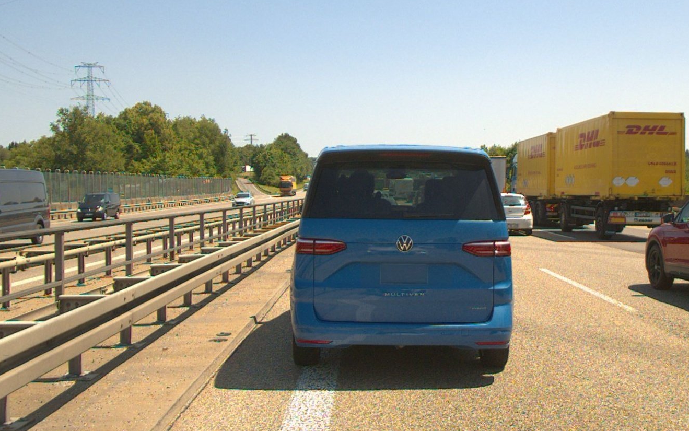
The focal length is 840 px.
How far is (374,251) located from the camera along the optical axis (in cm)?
669

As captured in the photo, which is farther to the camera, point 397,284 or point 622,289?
point 622,289

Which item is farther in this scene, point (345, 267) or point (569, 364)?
point (569, 364)

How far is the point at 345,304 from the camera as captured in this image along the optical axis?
22.0ft

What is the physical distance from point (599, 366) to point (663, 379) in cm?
64

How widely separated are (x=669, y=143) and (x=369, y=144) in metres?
22.5

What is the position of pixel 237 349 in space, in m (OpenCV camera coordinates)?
(-1.02, 1.21, 8.16)

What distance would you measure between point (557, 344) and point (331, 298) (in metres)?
2.92

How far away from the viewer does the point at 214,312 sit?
10285 mm

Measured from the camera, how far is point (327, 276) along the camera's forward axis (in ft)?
22.1

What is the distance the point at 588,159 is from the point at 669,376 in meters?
23.6

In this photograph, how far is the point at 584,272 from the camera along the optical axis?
16.0m

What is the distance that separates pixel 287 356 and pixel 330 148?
197cm

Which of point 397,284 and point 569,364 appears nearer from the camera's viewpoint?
point 397,284

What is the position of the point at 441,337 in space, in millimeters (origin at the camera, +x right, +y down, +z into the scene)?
(766, 914, 6624)

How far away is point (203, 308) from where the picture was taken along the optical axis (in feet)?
34.1

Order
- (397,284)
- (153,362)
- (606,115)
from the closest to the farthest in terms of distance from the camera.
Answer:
(397,284)
(153,362)
(606,115)

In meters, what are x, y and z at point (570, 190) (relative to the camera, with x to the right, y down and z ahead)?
(8.74, -0.90, 32.23)

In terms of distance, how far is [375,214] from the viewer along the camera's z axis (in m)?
6.69

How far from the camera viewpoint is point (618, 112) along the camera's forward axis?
88.6ft

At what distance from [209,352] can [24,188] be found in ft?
79.0

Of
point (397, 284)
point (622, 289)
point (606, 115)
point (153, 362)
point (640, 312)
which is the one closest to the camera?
point (397, 284)

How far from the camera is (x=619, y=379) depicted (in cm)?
684
